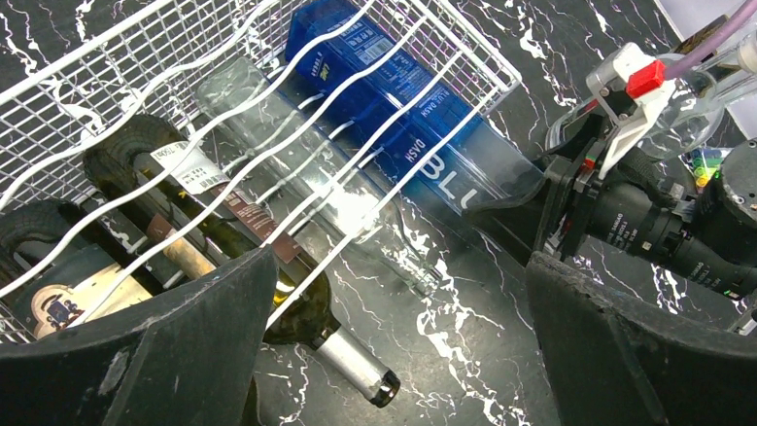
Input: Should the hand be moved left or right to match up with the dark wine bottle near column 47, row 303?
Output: Left
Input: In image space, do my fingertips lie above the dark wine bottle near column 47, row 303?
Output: Yes
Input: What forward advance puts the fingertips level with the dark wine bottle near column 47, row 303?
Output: 0.037 m
